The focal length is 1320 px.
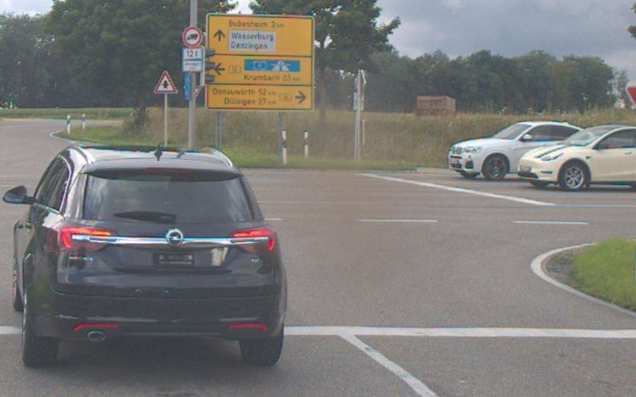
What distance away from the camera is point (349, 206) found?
2620 cm

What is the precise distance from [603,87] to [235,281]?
10.1 m

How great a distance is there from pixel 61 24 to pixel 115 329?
208 feet

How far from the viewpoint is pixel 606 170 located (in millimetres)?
34464

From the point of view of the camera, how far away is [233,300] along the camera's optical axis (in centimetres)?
844

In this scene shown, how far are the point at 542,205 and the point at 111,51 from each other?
4316 cm

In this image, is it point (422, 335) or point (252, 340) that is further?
point (422, 335)

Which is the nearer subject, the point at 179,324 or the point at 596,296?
the point at 179,324

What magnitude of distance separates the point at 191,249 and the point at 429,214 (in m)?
16.5

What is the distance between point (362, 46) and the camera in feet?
189

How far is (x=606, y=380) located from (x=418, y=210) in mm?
16500

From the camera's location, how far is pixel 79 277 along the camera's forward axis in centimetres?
818

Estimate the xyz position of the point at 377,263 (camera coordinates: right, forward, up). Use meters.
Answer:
(0.74, 17.02, -0.79)

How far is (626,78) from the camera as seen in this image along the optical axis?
57.5 ft

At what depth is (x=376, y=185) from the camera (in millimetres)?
32993

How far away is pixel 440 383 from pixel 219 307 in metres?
1.56

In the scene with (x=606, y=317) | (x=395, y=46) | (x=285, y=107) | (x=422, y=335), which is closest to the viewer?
(x=422, y=335)

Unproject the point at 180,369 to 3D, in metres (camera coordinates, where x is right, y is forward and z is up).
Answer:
(-0.91, 8.80, -1.09)

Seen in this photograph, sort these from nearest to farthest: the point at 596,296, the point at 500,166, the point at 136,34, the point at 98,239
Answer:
the point at 98,239 → the point at 596,296 → the point at 500,166 → the point at 136,34

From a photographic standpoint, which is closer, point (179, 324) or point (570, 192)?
point (179, 324)

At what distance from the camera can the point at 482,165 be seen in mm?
37712

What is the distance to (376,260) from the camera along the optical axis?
17423 millimetres

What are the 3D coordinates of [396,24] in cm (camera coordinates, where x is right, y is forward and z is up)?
(345, 5917, 739)
